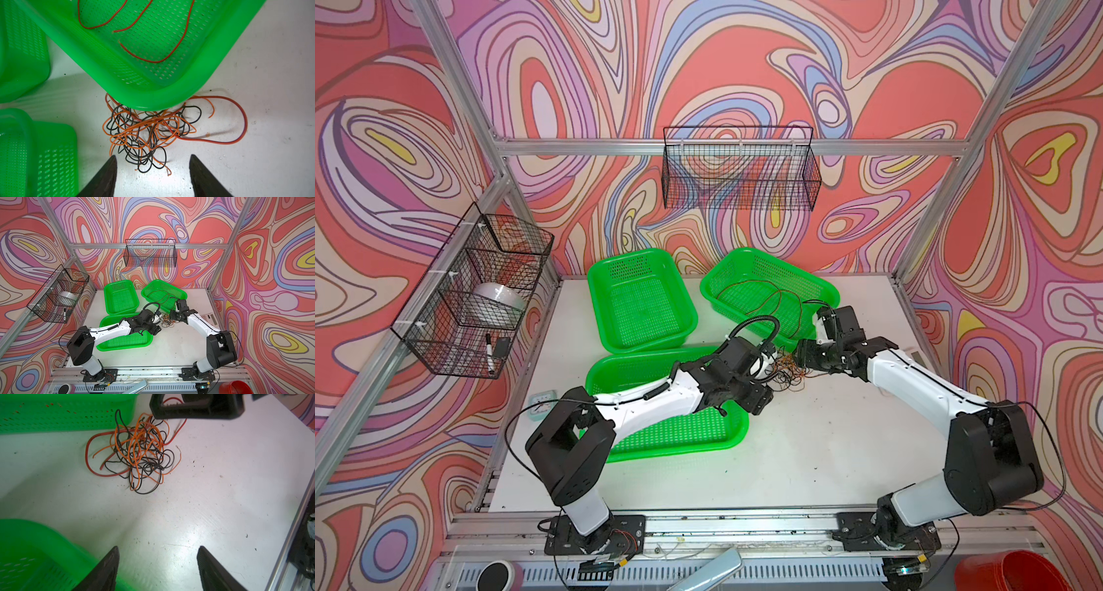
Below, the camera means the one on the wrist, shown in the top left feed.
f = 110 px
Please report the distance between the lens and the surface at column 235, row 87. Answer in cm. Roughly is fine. 17
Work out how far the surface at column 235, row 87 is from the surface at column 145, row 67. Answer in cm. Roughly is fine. 15
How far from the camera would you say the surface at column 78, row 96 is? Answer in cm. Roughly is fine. 26
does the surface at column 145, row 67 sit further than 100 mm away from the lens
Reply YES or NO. YES
